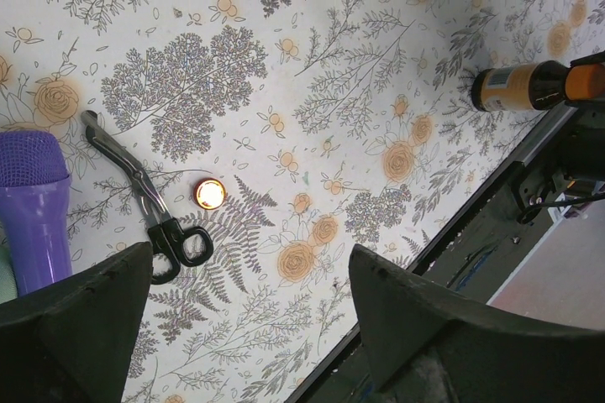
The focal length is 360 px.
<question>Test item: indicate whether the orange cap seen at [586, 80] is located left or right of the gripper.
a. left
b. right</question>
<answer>b. right</answer>
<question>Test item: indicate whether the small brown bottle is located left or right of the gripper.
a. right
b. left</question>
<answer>a. right</answer>
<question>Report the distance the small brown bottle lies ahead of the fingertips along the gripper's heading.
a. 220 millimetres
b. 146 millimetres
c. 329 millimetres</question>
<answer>a. 220 millimetres</answer>
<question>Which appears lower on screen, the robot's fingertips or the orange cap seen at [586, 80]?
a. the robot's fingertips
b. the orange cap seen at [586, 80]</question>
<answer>a. the robot's fingertips</answer>
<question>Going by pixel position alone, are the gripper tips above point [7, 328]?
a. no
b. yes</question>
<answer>b. yes</answer>
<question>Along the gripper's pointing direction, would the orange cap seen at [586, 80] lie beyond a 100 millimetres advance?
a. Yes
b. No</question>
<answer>a. Yes</answer>
